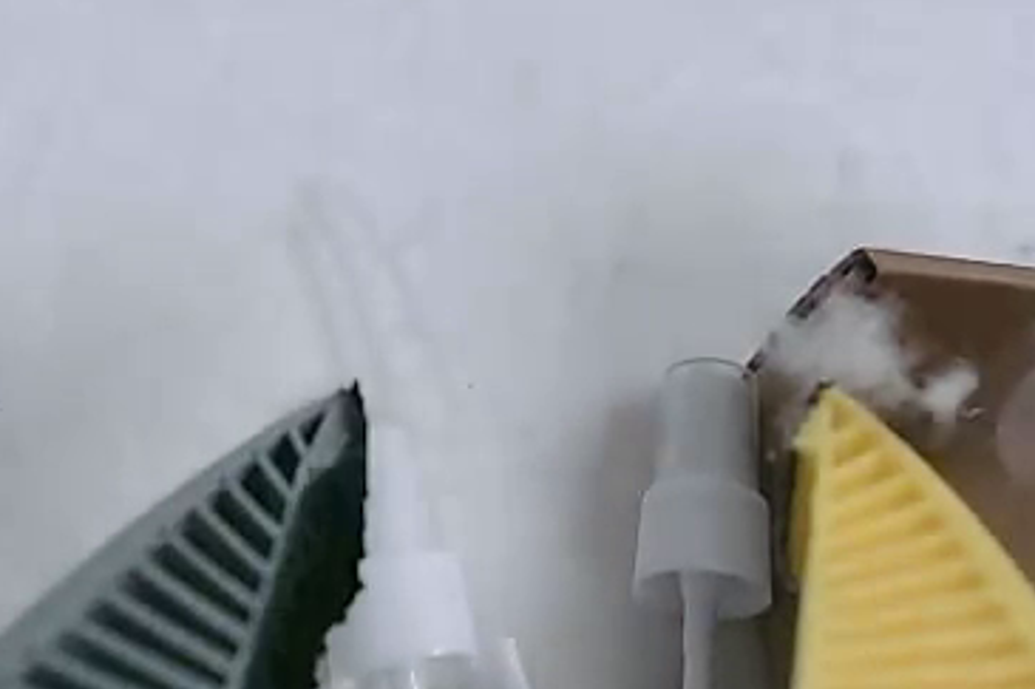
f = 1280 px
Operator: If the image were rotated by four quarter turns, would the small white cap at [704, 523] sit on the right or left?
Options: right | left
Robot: right
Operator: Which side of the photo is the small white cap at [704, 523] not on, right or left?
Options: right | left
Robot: left
